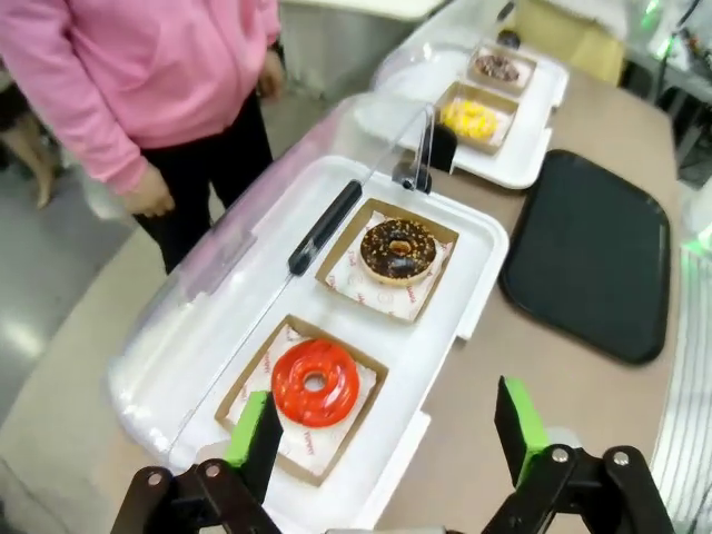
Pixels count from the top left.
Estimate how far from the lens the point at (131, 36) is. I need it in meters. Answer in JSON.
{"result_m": 0.449}
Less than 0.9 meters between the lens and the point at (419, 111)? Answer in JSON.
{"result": true}
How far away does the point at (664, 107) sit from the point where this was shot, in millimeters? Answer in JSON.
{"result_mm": 1520}
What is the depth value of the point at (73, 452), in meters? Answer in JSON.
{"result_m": 1.118}
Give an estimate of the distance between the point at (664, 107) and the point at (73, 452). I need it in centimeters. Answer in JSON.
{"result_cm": 306.8}
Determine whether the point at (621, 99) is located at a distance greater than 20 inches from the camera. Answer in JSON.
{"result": true}
